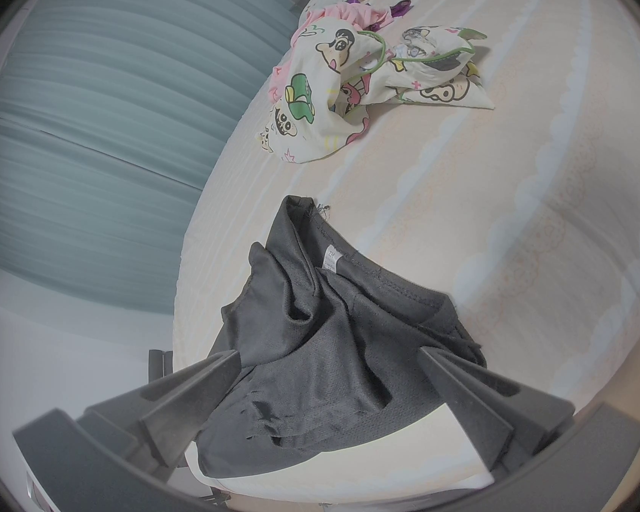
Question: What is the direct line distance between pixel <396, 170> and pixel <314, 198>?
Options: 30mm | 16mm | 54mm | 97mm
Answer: 97mm

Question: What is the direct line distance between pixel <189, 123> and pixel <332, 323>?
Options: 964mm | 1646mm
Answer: 1646mm

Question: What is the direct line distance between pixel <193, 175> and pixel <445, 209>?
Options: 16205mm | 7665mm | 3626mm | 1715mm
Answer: 1715mm

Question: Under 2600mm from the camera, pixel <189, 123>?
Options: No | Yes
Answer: Yes

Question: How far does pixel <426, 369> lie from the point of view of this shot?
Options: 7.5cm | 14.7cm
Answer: 7.5cm

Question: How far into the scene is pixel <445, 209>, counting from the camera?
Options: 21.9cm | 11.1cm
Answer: 11.1cm

